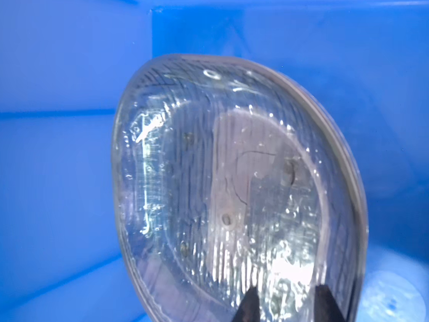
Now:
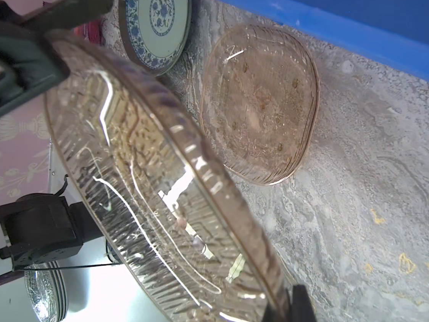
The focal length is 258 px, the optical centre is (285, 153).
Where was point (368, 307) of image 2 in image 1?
out of view
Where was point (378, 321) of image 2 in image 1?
out of view
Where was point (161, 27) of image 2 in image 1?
hidden
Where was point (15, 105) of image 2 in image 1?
moved
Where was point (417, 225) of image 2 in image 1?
out of view
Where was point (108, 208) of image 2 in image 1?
moved
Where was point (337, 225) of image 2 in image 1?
out of view
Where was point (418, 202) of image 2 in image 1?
out of view
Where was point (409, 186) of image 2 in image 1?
out of view
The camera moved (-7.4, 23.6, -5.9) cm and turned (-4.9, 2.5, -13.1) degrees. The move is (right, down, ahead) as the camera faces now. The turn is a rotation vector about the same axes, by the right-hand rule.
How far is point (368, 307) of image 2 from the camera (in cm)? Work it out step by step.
Same point in image 1: out of view, so can't triangulate
Depth by eye: about 24.2 cm
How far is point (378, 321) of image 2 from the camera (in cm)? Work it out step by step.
Same point in image 1: out of view, so can't triangulate
Depth by eye: about 23.8 cm
